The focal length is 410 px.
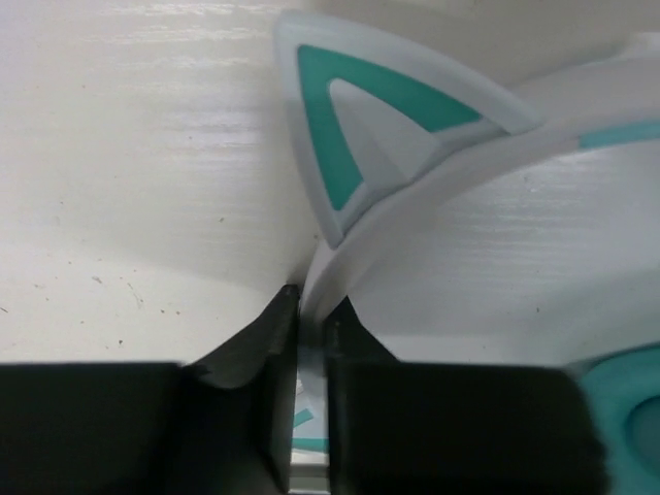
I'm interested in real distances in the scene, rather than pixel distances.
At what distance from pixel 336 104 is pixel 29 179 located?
100mm

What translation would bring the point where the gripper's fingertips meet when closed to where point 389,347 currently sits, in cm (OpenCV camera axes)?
(3.1, 2.4, 2.3)

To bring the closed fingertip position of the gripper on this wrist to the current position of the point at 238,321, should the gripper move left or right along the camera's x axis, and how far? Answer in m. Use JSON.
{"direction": "left", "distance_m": 0.030}

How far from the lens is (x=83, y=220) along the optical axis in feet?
0.422

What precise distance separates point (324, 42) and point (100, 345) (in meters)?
0.165

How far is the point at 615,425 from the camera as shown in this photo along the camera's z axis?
0.158 m

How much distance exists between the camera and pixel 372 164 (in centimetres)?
8.1

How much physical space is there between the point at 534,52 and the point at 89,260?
0.149 m

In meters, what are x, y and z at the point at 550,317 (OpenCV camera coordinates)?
(0.085, 0.026, 0.156)

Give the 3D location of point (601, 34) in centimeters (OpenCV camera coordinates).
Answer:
(6.1, -4.8, 8.9)

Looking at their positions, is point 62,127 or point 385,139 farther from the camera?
point 62,127

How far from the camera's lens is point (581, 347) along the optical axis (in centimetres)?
16.9

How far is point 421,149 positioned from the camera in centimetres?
7.8

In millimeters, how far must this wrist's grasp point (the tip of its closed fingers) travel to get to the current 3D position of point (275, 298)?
24

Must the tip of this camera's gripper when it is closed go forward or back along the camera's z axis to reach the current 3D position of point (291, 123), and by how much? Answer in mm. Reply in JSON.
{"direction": "back", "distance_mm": 45}

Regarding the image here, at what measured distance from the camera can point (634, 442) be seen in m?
0.152

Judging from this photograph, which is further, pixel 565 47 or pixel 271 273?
pixel 271 273

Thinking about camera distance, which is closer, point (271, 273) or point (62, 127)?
point (62, 127)

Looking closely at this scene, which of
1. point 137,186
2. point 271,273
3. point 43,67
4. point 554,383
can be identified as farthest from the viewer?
point 271,273

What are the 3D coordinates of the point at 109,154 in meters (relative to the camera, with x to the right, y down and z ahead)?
(-0.062, -0.027, 0.112)

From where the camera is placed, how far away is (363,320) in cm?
16.0

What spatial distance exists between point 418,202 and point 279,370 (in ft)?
0.146

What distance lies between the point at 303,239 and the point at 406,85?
0.227 feet

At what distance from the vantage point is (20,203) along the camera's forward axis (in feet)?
0.409

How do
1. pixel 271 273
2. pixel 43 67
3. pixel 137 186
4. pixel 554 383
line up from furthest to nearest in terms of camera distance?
pixel 271 273 > pixel 137 186 > pixel 43 67 > pixel 554 383

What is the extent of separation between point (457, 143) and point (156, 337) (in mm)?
148

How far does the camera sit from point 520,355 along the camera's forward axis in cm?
17.4
